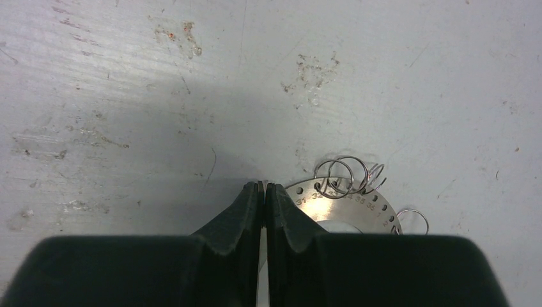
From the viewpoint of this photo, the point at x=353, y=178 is 17cm away.
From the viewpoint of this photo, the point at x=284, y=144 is 15cm away.
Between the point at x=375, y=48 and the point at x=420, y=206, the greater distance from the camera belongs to the point at x=420, y=206.
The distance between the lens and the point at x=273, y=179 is 16cm.
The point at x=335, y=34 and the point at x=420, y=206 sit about 14cm from each other.
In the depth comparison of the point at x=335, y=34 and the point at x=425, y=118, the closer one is the point at x=335, y=34.
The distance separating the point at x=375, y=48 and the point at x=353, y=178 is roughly 8cm.
